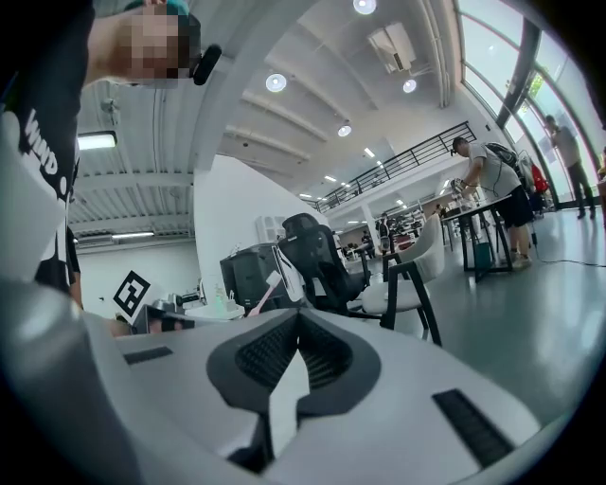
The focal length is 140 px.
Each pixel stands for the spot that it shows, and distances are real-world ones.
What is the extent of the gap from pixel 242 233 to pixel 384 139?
23.138 ft

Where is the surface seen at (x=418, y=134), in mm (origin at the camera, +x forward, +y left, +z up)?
(3845, -4433, 3995)

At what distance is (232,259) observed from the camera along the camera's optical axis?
65.67 inches

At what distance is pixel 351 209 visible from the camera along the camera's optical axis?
578.8 cm

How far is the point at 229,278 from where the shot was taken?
166.9cm

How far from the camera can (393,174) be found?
481.1 centimetres

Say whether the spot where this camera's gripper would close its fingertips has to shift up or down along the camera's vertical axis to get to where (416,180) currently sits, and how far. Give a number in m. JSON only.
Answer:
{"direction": "up", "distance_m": 2.154}

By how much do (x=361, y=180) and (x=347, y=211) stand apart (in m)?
1.57

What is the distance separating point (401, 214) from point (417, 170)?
175.7 cm

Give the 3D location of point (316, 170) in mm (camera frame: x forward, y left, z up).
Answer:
(6945, -737, 3516)

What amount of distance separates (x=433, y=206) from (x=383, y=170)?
8.683 ft

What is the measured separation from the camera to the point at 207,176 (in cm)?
183.6

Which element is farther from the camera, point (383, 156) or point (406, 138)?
point (383, 156)

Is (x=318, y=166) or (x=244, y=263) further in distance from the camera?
(x=318, y=166)

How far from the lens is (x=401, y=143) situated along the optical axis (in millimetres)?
4603

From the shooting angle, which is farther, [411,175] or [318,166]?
[318,166]

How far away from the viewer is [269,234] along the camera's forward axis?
9.998 ft

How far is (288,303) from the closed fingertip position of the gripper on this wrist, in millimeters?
1684

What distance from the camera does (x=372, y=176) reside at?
18.210 ft

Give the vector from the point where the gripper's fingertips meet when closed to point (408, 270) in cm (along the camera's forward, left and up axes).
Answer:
(40.1, -44.8, -7.8)

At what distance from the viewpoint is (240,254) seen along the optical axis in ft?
5.21

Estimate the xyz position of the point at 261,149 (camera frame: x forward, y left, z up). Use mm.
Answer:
(5546, 1781, 3943)

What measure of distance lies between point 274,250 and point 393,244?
13.197ft

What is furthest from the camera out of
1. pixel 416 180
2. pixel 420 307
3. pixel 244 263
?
pixel 416 180

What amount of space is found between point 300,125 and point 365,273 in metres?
6.30

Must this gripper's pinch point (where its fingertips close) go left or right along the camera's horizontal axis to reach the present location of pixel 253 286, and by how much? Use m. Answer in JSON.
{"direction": "left", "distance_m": 0.546}

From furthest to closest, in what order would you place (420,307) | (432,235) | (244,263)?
(244,263)
(432,235)
(420,307)
